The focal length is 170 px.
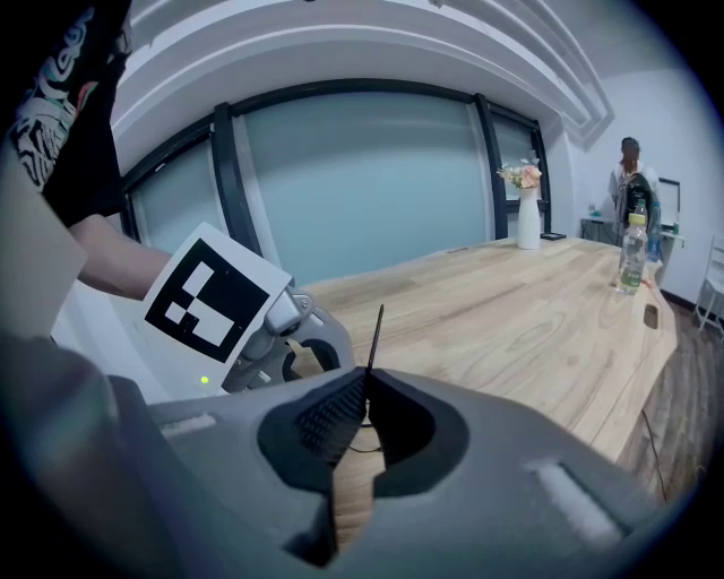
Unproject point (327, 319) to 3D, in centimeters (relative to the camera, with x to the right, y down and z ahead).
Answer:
(-3.8, 3.5, 16.9)

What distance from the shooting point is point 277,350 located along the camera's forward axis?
0.135 meters

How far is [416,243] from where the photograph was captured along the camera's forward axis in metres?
1.124

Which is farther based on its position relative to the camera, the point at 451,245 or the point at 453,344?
the point at 451,245

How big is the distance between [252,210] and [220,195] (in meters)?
0.214

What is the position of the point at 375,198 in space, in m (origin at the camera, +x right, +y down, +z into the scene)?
(0.065, -0.535, 0.980)

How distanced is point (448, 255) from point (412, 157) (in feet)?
2.425

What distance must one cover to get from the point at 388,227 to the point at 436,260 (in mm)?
496

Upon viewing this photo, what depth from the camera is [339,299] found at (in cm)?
50.2

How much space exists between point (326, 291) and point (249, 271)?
500mm

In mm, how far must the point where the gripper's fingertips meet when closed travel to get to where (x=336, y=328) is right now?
72

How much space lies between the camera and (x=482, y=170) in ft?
3.381

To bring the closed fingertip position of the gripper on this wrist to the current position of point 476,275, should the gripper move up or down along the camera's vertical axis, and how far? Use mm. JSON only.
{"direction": "up", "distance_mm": 82}

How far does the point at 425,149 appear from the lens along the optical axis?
929 millimetres

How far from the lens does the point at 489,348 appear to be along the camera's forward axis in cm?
20.5

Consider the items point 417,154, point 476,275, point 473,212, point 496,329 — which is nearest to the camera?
point 496,329

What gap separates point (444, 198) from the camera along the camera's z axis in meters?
1.058

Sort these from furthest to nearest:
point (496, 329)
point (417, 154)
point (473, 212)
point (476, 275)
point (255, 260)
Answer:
point (473, 212), point (417, 154), point (476, 275), point (496, 329), point (255, 260)

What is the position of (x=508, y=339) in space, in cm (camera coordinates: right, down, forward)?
(21.7, 8.2, 20.6)

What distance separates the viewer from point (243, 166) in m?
0.756

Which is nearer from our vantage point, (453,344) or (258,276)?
(258,276)

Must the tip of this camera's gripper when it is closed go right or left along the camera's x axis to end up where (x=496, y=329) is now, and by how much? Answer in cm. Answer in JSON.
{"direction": "right", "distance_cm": 22.2}

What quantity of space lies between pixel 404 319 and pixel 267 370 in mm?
261

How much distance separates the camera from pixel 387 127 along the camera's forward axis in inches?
33.20

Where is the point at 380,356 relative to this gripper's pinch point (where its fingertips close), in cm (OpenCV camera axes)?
(3.2, 5.8, 14.5)

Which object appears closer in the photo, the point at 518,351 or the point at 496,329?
the point at 518,351

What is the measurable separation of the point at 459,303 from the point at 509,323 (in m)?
0.111
